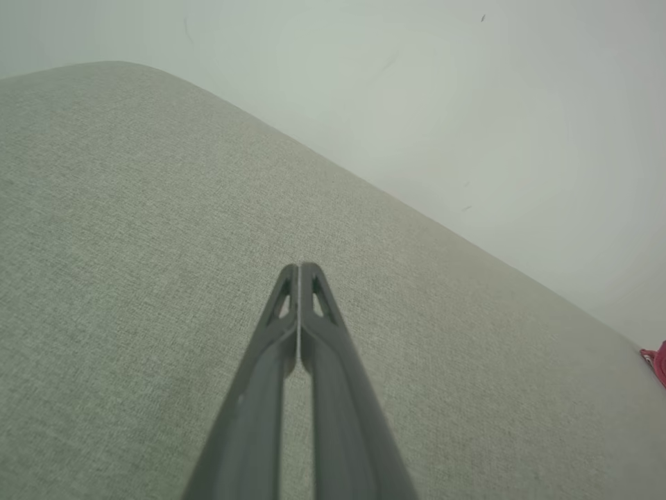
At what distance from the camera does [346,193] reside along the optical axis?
1.284 feet

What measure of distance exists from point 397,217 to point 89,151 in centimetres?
31.6

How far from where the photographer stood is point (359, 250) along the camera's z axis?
1.005 ft

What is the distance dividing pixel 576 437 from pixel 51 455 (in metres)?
0.358

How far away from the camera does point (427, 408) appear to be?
0.221m

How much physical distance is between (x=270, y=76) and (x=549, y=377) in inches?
22.39

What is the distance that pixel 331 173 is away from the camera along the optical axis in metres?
0.422

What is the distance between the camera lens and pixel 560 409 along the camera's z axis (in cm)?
29.4

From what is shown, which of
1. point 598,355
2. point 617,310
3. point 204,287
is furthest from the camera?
point 617,310

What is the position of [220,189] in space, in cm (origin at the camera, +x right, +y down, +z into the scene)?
(-9.2, -4.9, 27.1)

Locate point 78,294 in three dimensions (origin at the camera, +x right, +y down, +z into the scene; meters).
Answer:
(-0.131, 0.023, 0.158)

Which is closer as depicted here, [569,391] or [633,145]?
[569,391]

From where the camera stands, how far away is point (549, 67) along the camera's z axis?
1.798 ft

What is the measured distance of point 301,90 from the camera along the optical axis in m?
0.581

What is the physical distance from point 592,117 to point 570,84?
0.068 meters

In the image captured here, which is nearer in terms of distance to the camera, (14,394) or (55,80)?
(14,394)

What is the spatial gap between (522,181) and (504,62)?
0.668 feet

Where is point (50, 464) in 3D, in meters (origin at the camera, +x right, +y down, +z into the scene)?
(-0.110, 0.085, 0.113)

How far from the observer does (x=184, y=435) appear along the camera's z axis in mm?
144

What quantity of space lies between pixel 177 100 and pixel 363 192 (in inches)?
9.67

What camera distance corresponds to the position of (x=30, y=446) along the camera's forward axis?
11.2 centimetres

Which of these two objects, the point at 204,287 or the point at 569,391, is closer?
the point at 204,287

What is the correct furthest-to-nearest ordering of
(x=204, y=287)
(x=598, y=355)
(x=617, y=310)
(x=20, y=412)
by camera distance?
(x=617, y=310) > (x=598, y=355) > (x=204, y=287) > (x=20, y=412)
